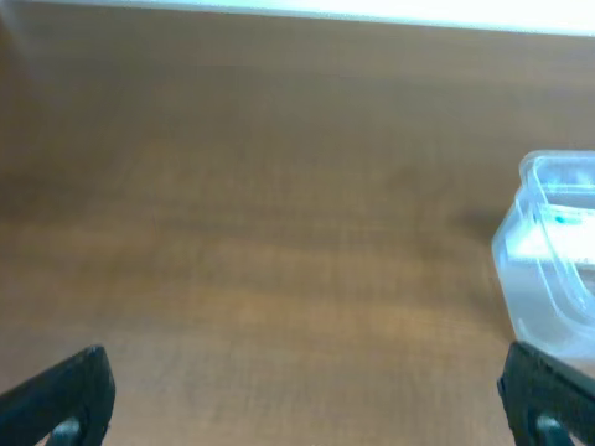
Prompt: How much distance separates the camera from pixel (x=130, y=359)?
A. 14.6 cm B. 30.5 cm C. 7.0 cm
Response: B. 30.5 cm

Prompt: Assess if pixel (x=554, y=425) is at a larger distance from the camera than pixel (x=407, y=170).
A. Yes B. No
Response: B. No

Prompt: Depth to pixel (x=320, y=300), please.
A. 48.1 cm B. 33.3 cm C. 23.1 cm D. 69.4 cm
Response: B. 33.3 cm

Prompt: the depth at pixel (x=360, y=337)?
A. 51.1 cm B. 31.4 cm
Response: B. 31.4 cm

Prompt: In three-dimensional space, how far apart are pixel (x=407, y=170) and pixel (x=360, y=337)?
A. 35.7 cm B. 19.2 cm C. 66.4 cm
Response: B. 19.2 cm

Prompt: How far does the camera sit from pixel (x=189, y=332)?
A. 31.7 cm B. 58.0 cm
Response: A. 31.7 cm

